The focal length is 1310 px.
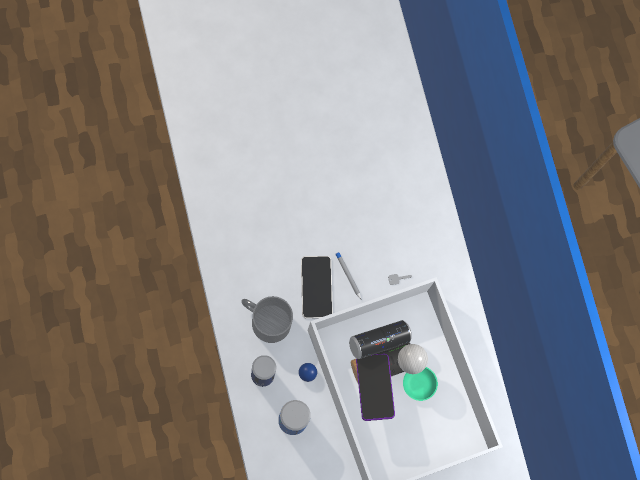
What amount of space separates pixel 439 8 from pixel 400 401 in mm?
1157

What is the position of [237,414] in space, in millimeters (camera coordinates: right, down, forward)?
(-185, 392, 2937)

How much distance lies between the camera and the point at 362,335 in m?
2.879

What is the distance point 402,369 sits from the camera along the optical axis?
2.881 m

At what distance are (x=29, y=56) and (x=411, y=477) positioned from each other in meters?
1.867

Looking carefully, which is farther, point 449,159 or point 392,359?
point 449,159

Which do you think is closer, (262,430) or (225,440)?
(262,430)

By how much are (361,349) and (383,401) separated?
12.4 centimetres

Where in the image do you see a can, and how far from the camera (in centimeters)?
[294, 417], 282.3 centimeters

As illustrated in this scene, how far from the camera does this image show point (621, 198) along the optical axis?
4.002 metres

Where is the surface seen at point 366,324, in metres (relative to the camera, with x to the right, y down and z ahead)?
(0.107, 0.194, 3.002)

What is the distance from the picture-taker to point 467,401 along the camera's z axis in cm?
297.6

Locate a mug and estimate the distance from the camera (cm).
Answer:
[270,318], 298.9 cm

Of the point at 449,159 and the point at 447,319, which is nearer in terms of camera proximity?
the point at 447,319

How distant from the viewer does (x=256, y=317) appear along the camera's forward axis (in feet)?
9.801

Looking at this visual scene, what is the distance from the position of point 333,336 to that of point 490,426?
1.351 ft

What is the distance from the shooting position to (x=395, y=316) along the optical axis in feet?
9.878

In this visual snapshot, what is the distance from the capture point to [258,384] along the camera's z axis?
2.926 metres

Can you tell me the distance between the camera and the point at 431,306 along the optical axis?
3.022 metres
